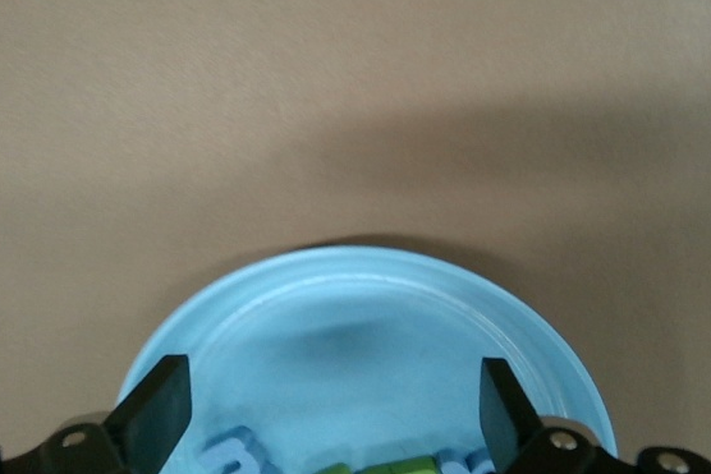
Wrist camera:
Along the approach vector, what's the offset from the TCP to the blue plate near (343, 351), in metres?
0.042 m
